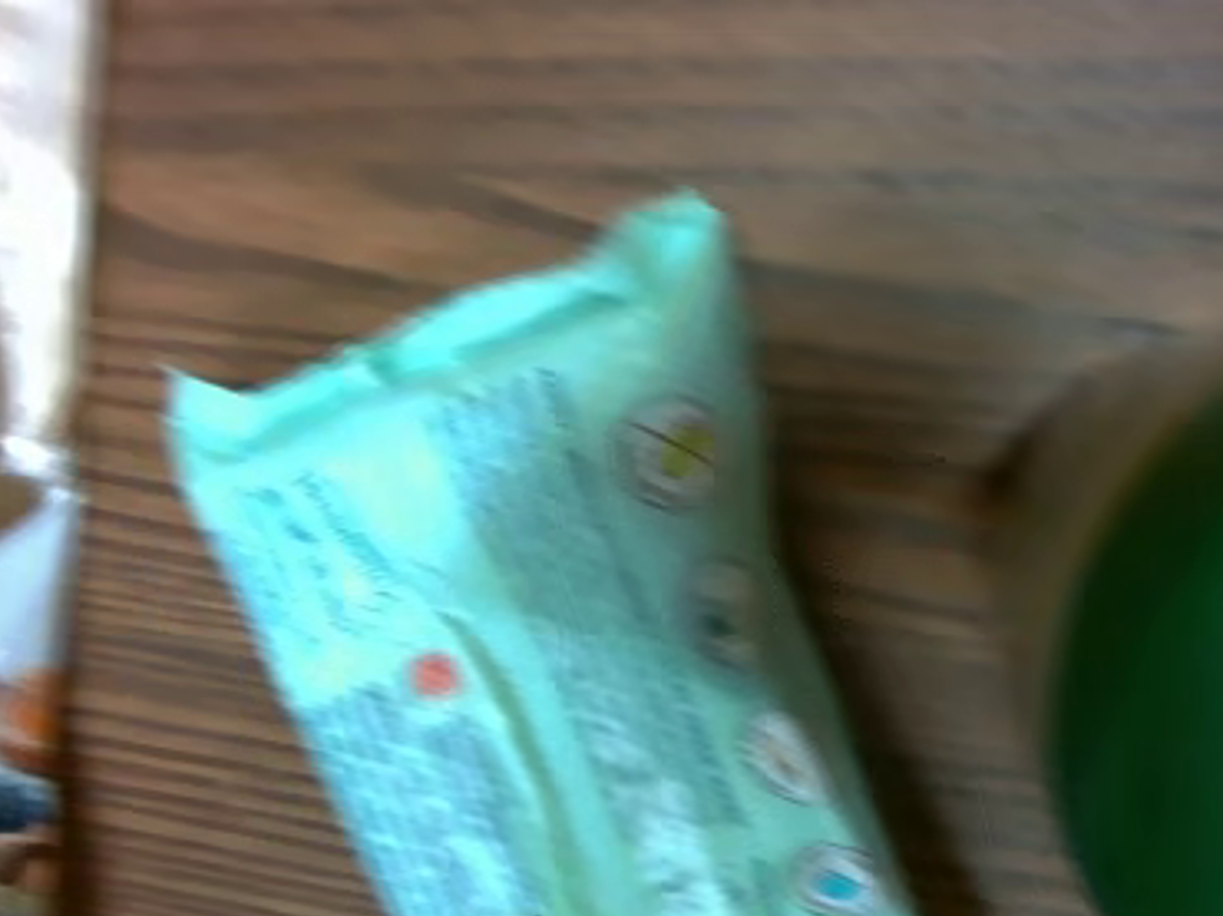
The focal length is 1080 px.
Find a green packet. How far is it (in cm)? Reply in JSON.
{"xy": [484, 510], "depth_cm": 12.8}
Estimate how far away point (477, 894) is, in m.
0.143
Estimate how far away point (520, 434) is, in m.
0.126
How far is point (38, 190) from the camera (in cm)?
14.6
